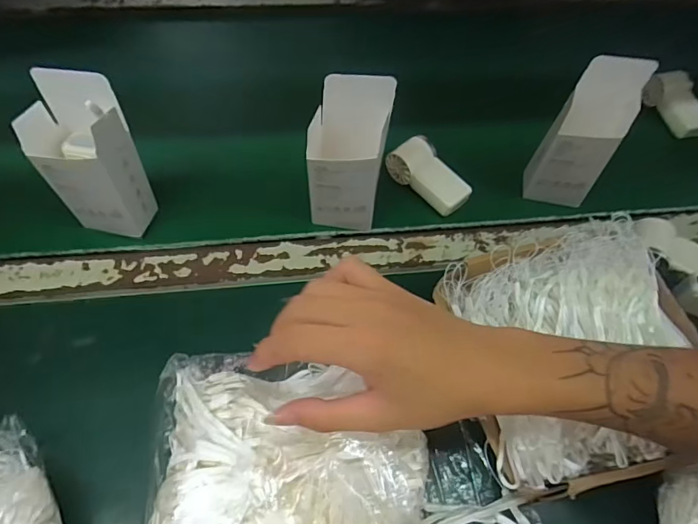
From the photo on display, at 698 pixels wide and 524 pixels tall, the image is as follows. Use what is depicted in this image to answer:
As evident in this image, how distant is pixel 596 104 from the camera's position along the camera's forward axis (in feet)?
1.387

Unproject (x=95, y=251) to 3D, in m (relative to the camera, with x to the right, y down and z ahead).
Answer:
(-0.252, -0.011, 0.474)

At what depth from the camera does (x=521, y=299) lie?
0.410m

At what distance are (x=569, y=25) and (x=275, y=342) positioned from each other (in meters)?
0.702

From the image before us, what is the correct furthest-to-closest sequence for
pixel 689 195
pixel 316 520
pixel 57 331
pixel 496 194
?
pixel 496 194
pixel 689 195
pixel 57 331
pixel 316 520

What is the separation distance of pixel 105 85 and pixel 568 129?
399 mm

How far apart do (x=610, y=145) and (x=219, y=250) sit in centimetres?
38.7

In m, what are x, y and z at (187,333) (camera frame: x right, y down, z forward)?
(-0.144, 0.064, 0.425)

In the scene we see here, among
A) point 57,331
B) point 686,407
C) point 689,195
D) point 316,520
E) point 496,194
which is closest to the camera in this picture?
point 686,407

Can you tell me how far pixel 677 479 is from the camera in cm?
33.5

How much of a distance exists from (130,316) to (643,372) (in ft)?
1.307

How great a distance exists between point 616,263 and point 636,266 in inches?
0.59

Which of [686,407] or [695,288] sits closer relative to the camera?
[686,407]

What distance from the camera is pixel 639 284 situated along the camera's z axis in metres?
0.386

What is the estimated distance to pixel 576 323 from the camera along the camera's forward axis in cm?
39.0

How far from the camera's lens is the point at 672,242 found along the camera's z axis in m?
0.447

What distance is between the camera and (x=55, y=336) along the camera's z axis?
414 millimetres

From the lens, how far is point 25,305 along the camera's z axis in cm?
42.2

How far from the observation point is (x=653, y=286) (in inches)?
15.44

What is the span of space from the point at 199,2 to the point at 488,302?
58.5 centimetres

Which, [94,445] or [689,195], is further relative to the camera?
[689,195]

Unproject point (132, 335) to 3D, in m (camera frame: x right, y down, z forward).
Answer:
(-0.191, 0.065, 0.421)
